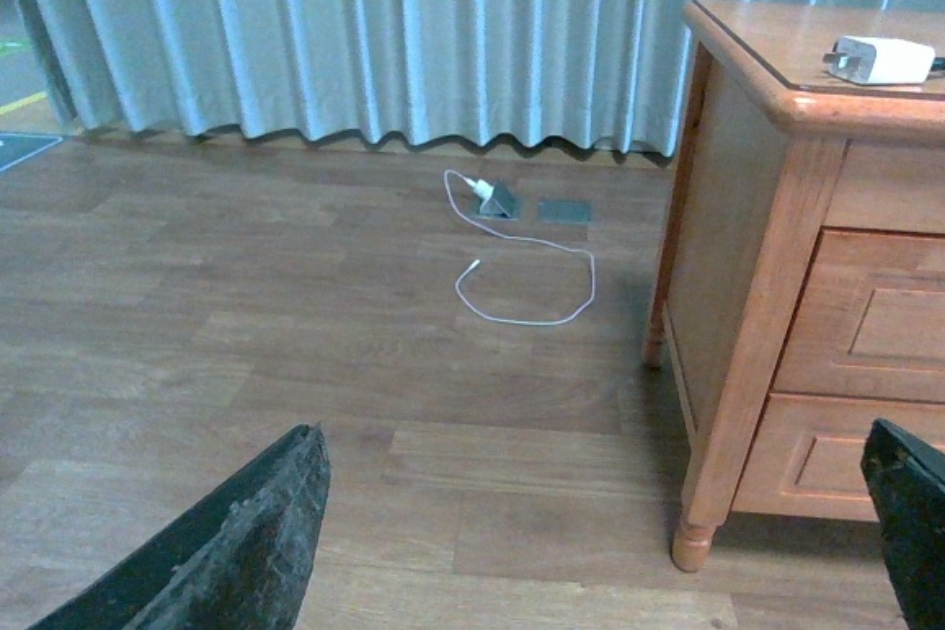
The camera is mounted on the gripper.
The white charger is how far from the camera? about 39.5 centimetres
With the gripper opened to 1 centimetre, will the white charger fit between the fingers? Yes or no? no
